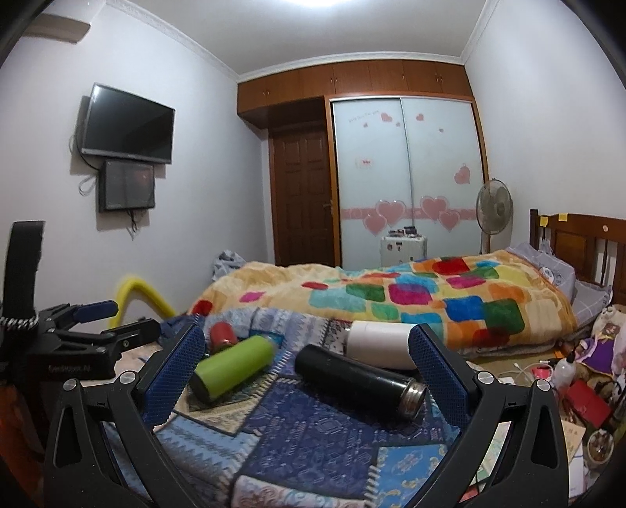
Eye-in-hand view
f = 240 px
The camera sees pixel (134, 218) at a depth of 119 cm.
In this photo, of pixel (196, 318) and pixel (320, 238), the one closer to the camera is pixel (196, 318).
Depth-wise, of pixel (214, 175) and pixel (324, 215), the nearer is pixel (214, 175).
In camera coordinates, pixel (313, 399) has a depth of 32 cm.
The camera's distance to pixel (397, 94) comes out to 181 cm.
The estimated distance from pixel (214, 175) to pixel (397, 94) is 190 cm.
